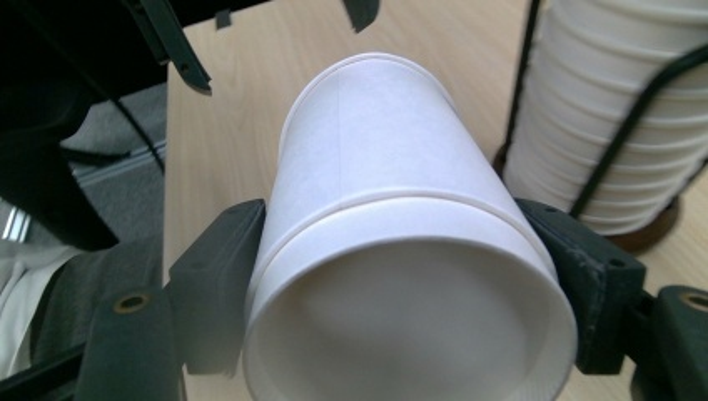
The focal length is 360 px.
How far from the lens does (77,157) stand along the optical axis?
4.026ft

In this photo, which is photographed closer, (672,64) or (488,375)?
(488,375)

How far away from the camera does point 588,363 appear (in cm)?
7.0

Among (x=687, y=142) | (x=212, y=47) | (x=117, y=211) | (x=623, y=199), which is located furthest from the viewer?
(x=117, y=211)

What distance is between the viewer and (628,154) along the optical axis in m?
0.15

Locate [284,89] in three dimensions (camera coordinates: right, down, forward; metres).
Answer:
(-0.068, -0.110, 0.361)

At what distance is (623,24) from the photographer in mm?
126

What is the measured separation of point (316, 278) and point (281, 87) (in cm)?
32.7

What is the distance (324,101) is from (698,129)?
0.490 ft

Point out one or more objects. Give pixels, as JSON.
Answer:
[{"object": "cup", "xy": [393, 251]}]

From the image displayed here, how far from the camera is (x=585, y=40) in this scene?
139mm

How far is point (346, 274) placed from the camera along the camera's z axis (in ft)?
0.23

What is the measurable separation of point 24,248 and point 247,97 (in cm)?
29.5

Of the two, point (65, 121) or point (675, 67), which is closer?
point (675, 67)

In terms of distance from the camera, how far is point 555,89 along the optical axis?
0.536 ft

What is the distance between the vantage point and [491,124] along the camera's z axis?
0.29 m

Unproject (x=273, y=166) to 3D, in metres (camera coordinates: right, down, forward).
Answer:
(-0.066, -0.027, 0.297)
